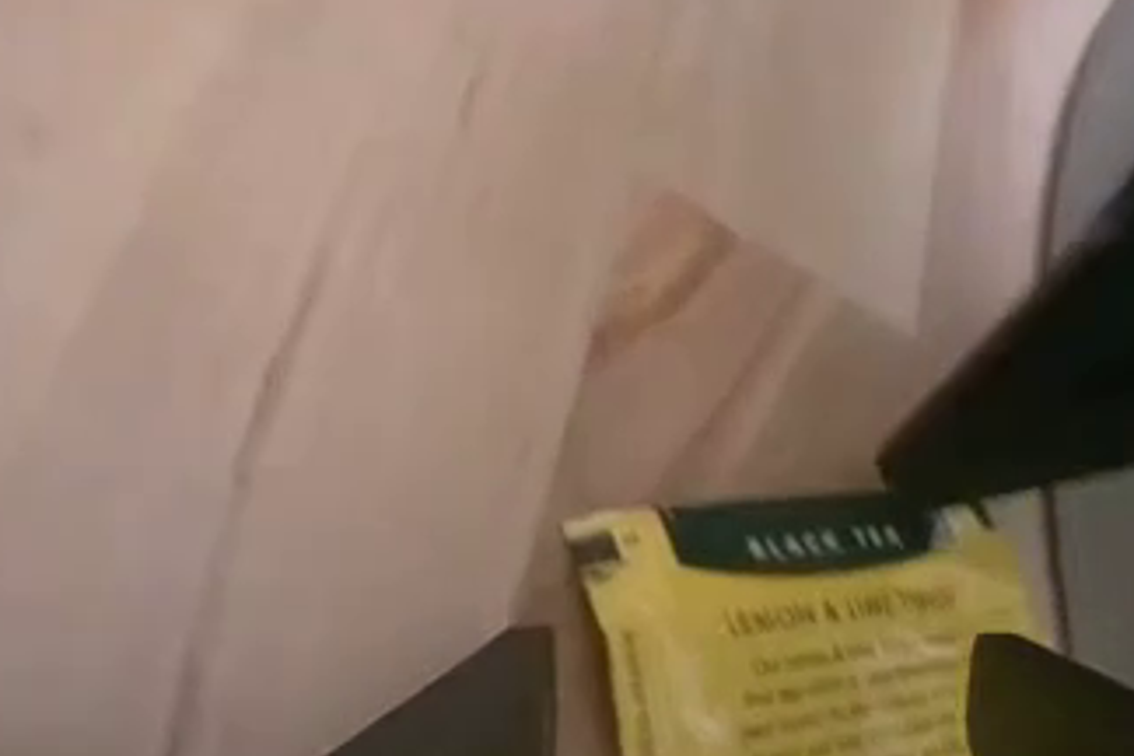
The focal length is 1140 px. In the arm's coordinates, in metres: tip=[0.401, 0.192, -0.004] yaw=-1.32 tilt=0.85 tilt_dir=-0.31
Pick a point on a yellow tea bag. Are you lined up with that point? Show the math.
Yellow tea bag: pixel (796, 614)
Going straight down, the gripper lands at: (718, 693)
Error right in the picture ≈ 0.011 m
Error up in the picture ≈ 0.010 m
Picture right, in the arm's axes = (cos(yaw), sin(yaw)) = (cos(-1.32), sin(-1.32)) = (0.248, -0.969)
Picture up, in the arm's axes = (-sin(yaw), cos(yaw)) = (0.969, 0.248)
Move = error right × picture right + error up × picture up = 0.011 × (0.248, -0.969) + 0.010 × (0.969, 0.248) = (0.012, -0.008) m
Goal = tip + move = (0.401, 0.192) + (0.012, -0.008) = (0.413, 0.184) m
Distance to move = √(0.012² + (-0.008)²) = 0.014 m
Lined up (within 0.02 m)? 0.014 < 0.02, so yes
